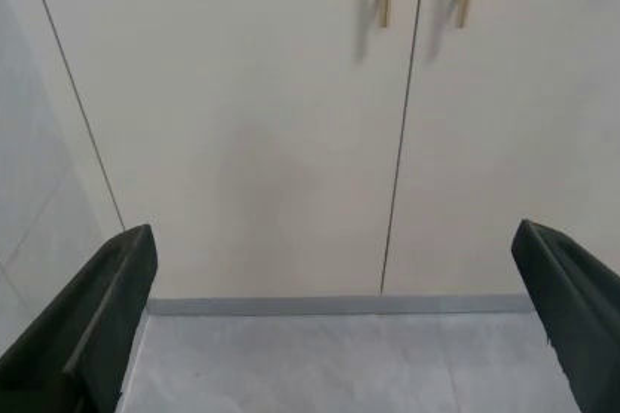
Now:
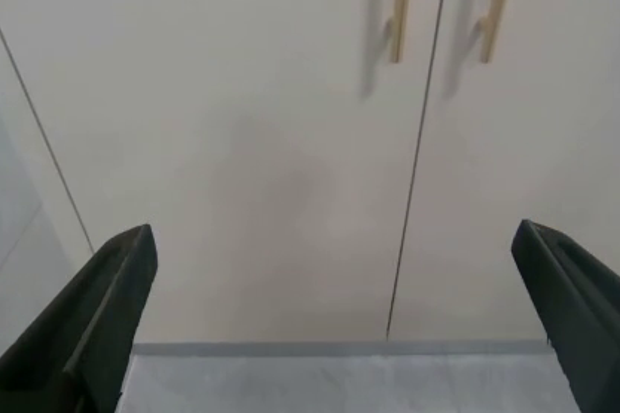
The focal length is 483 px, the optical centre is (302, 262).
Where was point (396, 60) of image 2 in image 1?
[384, 26]
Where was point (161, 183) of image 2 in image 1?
[180, 142]
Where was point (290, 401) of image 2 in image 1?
[293, 355]
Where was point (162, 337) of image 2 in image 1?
[177, 294]
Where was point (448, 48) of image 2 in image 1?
[428, 16]
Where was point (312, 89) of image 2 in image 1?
[313, 54]
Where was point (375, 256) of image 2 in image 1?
[369, 211]
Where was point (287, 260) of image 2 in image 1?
[291, 215]
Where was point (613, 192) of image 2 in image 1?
[579, 149]
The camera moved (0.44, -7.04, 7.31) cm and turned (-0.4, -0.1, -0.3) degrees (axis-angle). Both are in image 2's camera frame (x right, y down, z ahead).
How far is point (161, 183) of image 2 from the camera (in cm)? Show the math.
In image 1: (180, 142)
Lens distortion: small
Without the rotation = (180, 142) rotated by (0.4, 0.1, 0.3) degrees = (181, 138)
Shift in y = 138 - 183 = -45 px
Pixels from centre = 138 - 262 = -124 px
Depth = (focal length × move down - pixels from centre × move ahead) / shift = (483 × (-7.04) - (-124) × 7.31) / (-45) = (-3400.32 - (-906.44)) / (-45) = -2493.88 / (-45) = 55.4 cm
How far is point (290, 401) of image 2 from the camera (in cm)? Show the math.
In image 1: (293, 355)
Lens distortion: small
Without the rotation = (293, 355) rotated by (0.4, 0.1, 0.3) degrees = (293, 351)
Shift in y = 351 - 401 = -50 px
Pixels from centre = 351 - 262 = 89 px
Depth = (focal length × move down - pixels from centre × move ahead) / shift = (483 × (-7.04) - 89 × 7.31) / (-50) = (-3400.32 - 650.59) / (-50) = -4050.91 / (-50) = 81.0 cm
